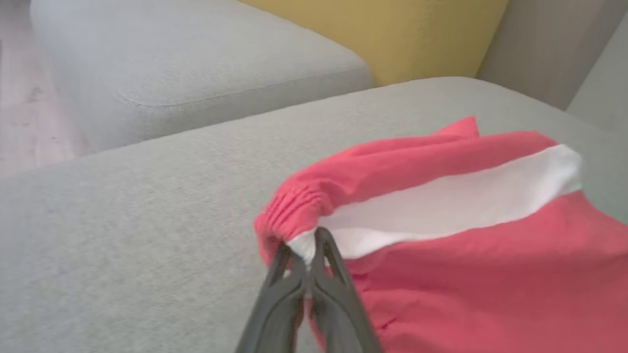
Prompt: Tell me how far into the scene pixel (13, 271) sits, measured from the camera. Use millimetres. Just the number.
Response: 176

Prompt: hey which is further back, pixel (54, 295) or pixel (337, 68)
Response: pixel (337, 68)

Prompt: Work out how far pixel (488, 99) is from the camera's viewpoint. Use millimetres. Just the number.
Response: 525

